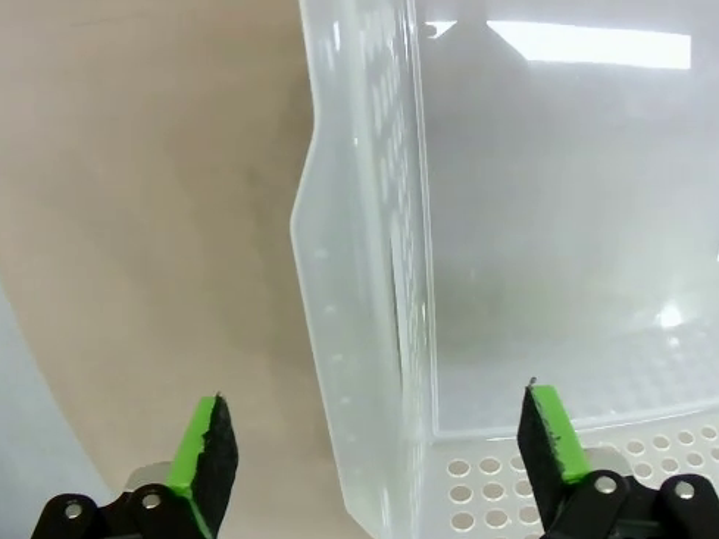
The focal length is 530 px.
(1) If I'm looking through this camera, how far away is point (424, 513)? [cm]
Solution: Approx. 17.5 centimetres
(2) what is distance of point (266, 35) to the camera
[cm]
Solution: Approx. 13.5 centimetres
(3) What is the distance between the camera and point (544, 246)? [cm]
Solution: Approx. 16.1 centimetres
